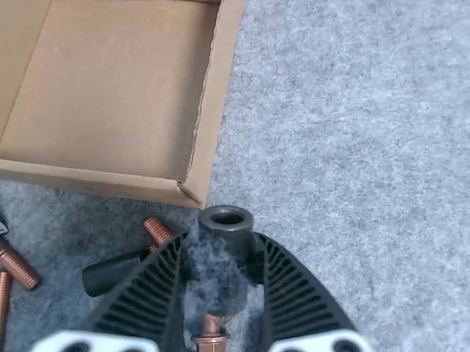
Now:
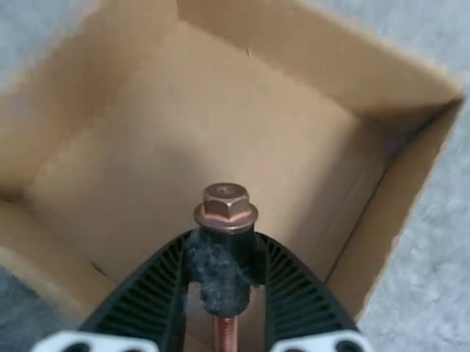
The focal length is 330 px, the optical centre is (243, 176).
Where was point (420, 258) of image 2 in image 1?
[282, 80]
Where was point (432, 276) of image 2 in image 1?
[294, 87]
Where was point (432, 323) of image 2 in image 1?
[304, 117]
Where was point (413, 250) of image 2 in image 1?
[275, 76]
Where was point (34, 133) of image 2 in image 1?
out of view
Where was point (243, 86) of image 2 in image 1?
[117, 25]
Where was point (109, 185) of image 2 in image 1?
[50, 130]
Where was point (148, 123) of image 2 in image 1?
[60, 80]
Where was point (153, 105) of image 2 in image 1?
[59, 67]
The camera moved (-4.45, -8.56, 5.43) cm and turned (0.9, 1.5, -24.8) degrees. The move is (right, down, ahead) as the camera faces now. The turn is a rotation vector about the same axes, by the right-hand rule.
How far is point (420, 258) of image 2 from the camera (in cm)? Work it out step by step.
In image 1: (282, 80)
Lens distortion: small
Without the rotation = (282, 80) rotated by (-0.9, -1.5, 24.8) degrees = (309, 109)
Disparity in y = 109 - 258 = -149 px
Pixels from centre = 109 - 176 = -67 px
Depth = (focal length × move down - pixels from centre × move ahead) / disparity = (330 × (-8.56) - (-67) × 5.43) / (-149) = (-2824.8 - (-363.81)) / (-149) = -2460.99 / (-149) = 16.5 cm
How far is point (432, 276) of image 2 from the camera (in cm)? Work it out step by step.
In image 1: (294, 87)
Lens distortion: small
Without the rotation = (294, 87) rotated by (-0.9, -1.5, 24.8) degrees = (316, 120)
Disparity in y = 120 - 276 = -156 px
Pixels from centre = 120 - 176 = -56 px
Depth = (focal length × move down - pixels from centre × move ahead) / disparity = (330 × (-8.56) - (-56) × 5.43) / (-156) = (-2824.8 - (-304.08)) / (-156) = -2520.72 / (-156) = 16.2 cm
